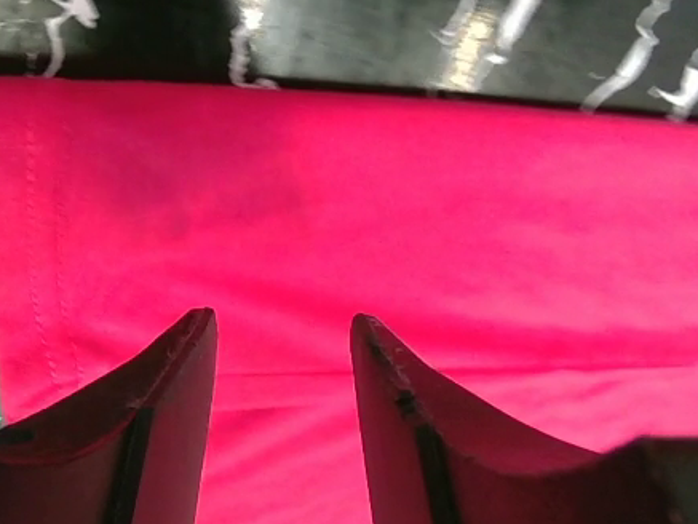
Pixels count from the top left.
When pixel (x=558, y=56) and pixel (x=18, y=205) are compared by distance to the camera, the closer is pixel (x=18, y=205).
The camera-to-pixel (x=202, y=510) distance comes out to 23.2 cm.
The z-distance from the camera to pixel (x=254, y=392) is 20.1 cm.
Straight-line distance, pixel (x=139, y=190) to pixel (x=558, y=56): 11.5 cm.
